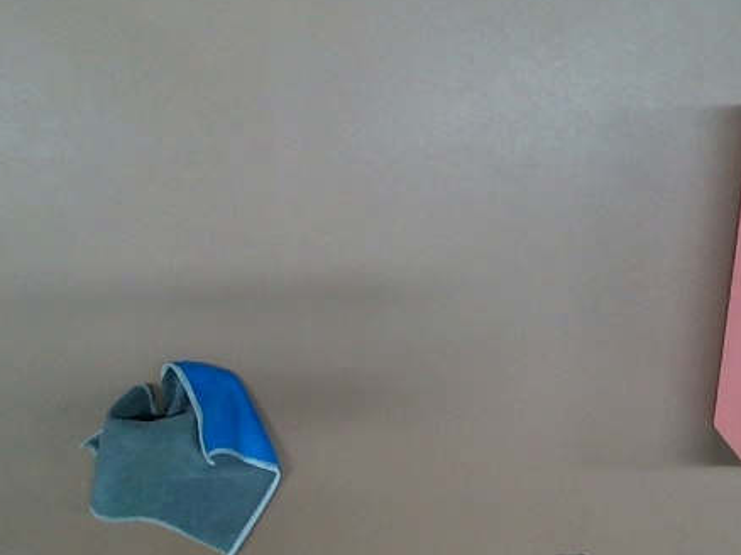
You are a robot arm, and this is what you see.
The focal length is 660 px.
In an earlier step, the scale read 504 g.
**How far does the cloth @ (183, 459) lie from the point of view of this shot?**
around 62.5 cm

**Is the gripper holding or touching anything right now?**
No, nothing in view is being held or touched by a gripper.

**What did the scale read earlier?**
504 g

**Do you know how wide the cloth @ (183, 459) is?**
around 17.1 cm

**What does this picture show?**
A crumpled grey and blue cloth lies on a plain brownish-grey surface, with part of a pink object at the right edge.

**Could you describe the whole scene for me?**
A plain, brownish-grey surface fills most of the view, with soft shadows and a faint sheen of light. A crumpled cloth, grey on one side and bright blue on the other with pale stitched edges, rests at the lower left. Part of a flat-sided pink object pokes in from the right edge.

